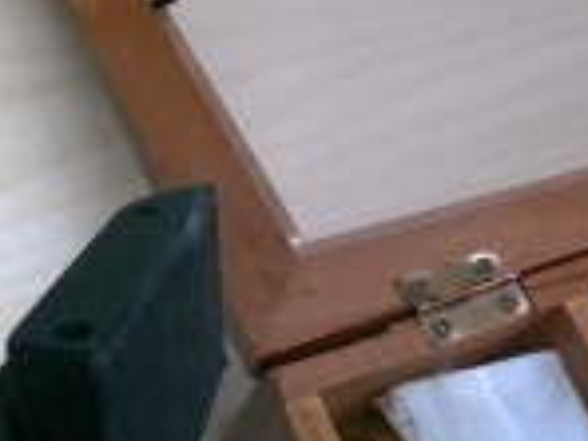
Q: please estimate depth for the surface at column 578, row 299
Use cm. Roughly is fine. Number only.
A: 17
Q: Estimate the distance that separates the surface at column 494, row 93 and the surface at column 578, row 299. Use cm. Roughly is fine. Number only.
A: 11
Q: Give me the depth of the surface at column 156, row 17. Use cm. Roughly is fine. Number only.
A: 20
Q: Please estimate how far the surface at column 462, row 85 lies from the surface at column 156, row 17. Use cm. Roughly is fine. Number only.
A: 10
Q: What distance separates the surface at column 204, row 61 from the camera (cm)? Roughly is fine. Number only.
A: 24
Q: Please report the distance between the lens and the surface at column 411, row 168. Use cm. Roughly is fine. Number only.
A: 24
